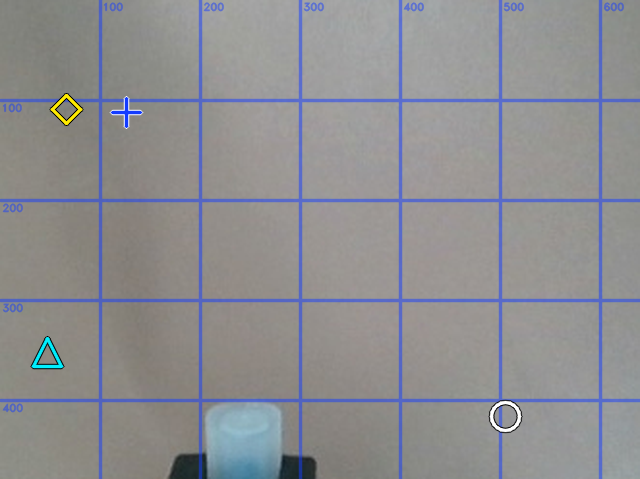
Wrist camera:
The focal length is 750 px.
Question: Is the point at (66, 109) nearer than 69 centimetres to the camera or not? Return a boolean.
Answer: True

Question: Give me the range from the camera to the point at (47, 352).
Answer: 38 centimetres

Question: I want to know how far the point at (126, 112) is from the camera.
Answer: 37 centimetres

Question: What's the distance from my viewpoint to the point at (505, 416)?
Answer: 36 centimetres

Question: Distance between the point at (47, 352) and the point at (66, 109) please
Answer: 12 centimetres

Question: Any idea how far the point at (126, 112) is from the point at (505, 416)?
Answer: 24 centimetres

